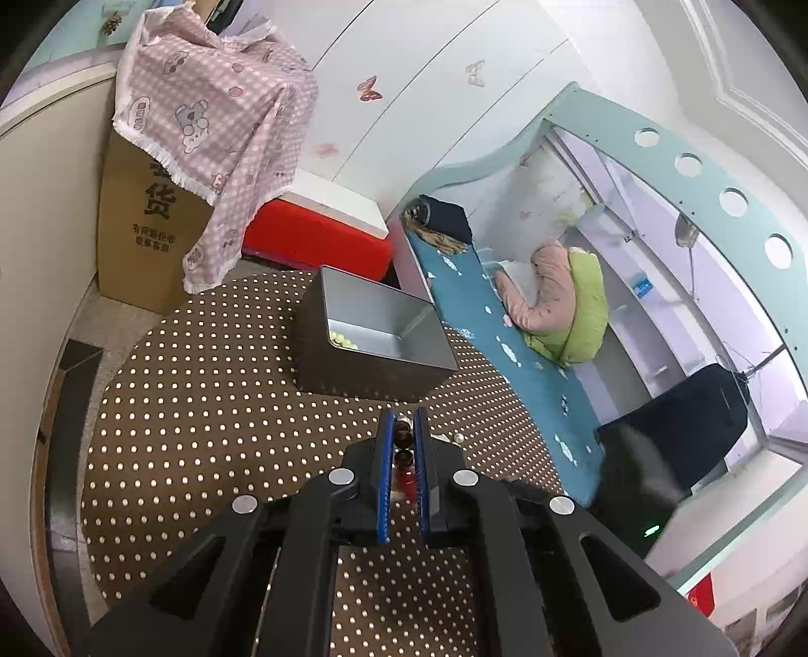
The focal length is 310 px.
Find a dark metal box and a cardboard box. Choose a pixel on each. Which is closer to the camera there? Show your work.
Dark metal box: at (349, 304), depth ≈ 32.3 cm
Cardboard box: at (150, 222), depth ≈ 61.1 cm
Depths: 32.3 < 61.1
Answer: dark metal box
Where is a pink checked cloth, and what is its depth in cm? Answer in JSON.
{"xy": [220, 110], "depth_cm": 44.4}
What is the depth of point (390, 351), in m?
0.367
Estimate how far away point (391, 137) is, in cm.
129.1
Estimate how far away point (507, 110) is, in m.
1.240
